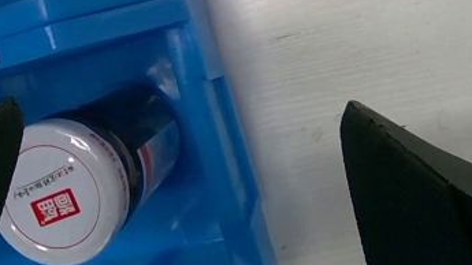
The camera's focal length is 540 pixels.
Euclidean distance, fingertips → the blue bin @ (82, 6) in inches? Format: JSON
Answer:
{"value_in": 2.9}
